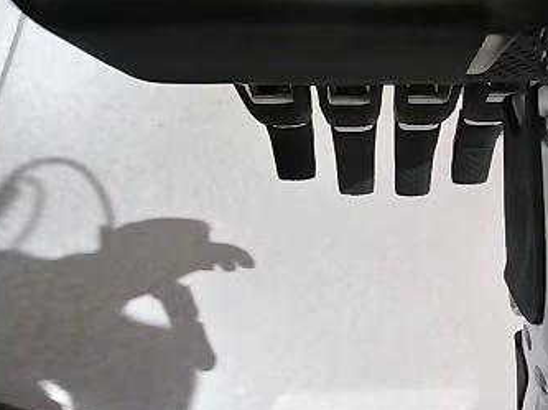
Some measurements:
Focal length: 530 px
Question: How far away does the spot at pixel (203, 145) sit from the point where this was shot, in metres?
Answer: The camera is 0.619 metres from the spot at pixel (203, 145).

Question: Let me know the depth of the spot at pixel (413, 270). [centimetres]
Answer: 65.5 centimetres from the camera.

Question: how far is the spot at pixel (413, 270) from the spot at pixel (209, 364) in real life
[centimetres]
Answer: Best guess: 26.7 centimetres.

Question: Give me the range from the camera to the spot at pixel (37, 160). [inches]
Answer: Around 22.4 inches.

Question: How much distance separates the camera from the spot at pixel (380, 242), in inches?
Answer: That's 25.6 inches.

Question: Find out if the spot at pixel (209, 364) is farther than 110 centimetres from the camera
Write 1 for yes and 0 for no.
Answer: 0

